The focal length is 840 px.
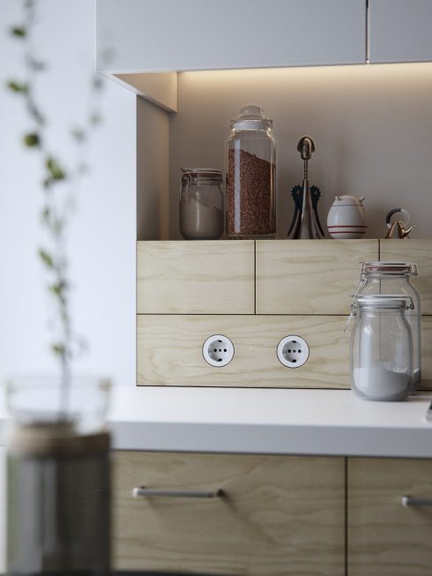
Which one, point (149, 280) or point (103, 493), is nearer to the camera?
point (103, 493)

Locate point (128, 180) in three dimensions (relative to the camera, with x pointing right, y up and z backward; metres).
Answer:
(-0.21, 0.25, -1.97)

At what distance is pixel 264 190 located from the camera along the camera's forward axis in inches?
77.5

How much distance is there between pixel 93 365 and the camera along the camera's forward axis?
1983 mm

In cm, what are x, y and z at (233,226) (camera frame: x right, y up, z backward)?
(4, 15, -198)

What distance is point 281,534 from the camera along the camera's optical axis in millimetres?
1454

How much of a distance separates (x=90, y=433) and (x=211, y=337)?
49.1 inches

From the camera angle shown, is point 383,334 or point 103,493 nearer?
point 103,493

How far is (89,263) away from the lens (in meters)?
1.99

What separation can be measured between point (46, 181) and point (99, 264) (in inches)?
52.3

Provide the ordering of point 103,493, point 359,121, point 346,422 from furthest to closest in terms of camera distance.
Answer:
point 359,121 → point 346,422 → point 103,493

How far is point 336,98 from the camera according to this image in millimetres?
2088

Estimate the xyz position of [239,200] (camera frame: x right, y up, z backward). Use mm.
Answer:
(55, 206, -1973)

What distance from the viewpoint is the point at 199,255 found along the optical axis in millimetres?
1954

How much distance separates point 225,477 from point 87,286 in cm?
70

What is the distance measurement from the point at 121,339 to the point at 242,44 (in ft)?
2.38

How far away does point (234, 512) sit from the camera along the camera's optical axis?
1468 mm

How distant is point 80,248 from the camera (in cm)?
200

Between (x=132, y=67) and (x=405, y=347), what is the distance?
84 cm

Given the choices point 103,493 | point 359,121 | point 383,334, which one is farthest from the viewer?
point 359,121

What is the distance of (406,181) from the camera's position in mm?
2057

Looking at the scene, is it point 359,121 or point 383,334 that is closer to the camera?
point 383,334

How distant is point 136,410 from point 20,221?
0.67 meters
